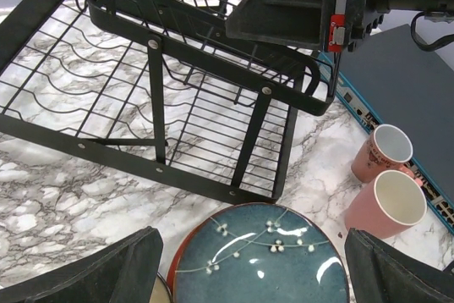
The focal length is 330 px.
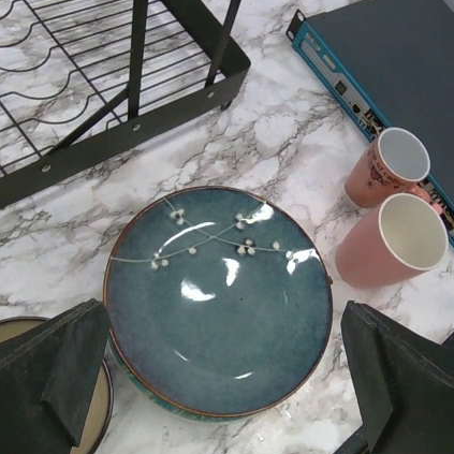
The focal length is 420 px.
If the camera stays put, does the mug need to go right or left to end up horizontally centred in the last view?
Left

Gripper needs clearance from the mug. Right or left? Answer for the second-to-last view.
Left

